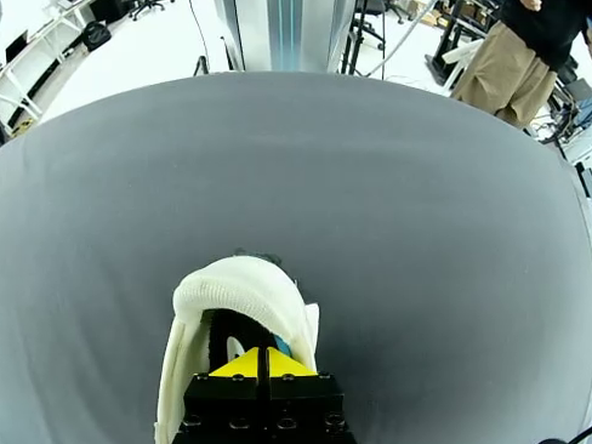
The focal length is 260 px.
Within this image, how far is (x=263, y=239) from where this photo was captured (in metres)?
0.21

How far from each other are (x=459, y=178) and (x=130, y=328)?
1.220 ft

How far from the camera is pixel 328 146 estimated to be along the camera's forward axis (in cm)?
25.4

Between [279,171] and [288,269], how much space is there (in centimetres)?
9.3

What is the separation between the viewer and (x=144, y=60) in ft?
5.18

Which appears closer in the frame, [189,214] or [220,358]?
[220,358]

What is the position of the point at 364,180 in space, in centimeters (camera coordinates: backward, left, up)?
(-24.0, -6.6, 4.1)

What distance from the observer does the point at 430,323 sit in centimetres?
19.0

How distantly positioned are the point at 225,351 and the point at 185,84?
1.093 feet

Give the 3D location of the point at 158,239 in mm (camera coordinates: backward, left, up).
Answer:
(-204, 122, -14)

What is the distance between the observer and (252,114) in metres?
0.27

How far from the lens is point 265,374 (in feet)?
0.29

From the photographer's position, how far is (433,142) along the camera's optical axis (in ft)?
0.90

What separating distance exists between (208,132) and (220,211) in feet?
0.33

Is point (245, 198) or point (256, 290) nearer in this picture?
point (256, 290)

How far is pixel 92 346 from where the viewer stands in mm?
158

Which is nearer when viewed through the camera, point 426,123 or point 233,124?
point 233,124

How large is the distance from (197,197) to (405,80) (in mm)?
1862

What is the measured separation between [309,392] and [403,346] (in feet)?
0.48

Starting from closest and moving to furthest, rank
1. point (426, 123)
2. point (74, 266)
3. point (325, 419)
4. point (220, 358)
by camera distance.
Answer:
1. point (325, 419)
2. point (220, 358)
3. point (74, 266)
4. point (426, 123)

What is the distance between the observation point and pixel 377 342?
0.18 metres

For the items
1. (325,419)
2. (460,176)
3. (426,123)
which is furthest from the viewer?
(426,123)

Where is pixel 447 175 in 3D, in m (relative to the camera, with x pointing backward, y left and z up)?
(-0.255, -0.174, 0.057)
